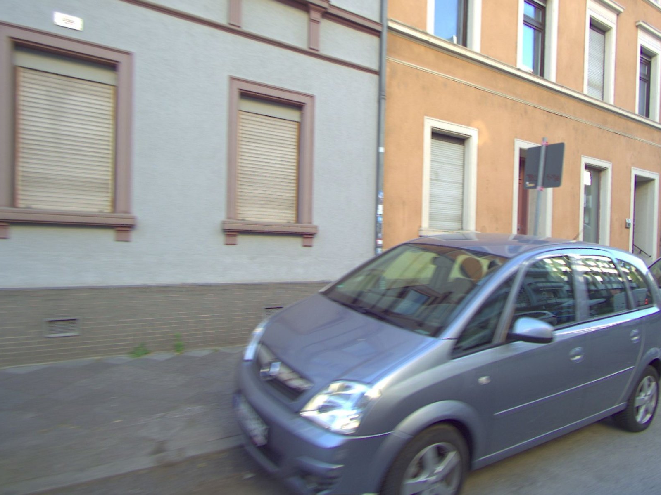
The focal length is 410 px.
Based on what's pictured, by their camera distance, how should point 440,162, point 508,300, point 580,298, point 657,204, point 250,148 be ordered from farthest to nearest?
point 657,204
point 440,162
point 250,148
point 580,298
point 508,300

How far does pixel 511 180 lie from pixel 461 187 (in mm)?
1310

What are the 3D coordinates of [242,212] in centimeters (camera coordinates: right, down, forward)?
(-126, -49, 588)

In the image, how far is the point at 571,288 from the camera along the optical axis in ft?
9.77

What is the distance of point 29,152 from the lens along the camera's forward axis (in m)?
4.64

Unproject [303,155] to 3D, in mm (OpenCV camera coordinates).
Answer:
(-394, -1333, 6154)

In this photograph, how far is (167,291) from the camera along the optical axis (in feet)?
16.8

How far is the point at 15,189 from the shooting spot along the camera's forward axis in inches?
182

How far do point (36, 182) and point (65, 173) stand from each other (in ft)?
0.98

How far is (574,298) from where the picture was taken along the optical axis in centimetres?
292

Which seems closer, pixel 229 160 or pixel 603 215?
pixel 229 160

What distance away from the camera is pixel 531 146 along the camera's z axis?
591cm

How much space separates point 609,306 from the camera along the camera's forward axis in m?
3.19

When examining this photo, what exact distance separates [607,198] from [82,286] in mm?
11643

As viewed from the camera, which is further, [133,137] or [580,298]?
[133,137]

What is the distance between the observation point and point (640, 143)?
1122 cm

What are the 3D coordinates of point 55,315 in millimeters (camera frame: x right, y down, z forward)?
(-3027, 727, 4588)

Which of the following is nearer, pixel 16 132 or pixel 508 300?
pixel 508 300

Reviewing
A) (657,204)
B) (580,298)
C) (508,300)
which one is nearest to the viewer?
(508,300)

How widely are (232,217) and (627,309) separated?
4.46 m

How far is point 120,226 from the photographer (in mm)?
4952

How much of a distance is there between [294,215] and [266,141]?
111cm

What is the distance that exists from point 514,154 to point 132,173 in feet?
23.9
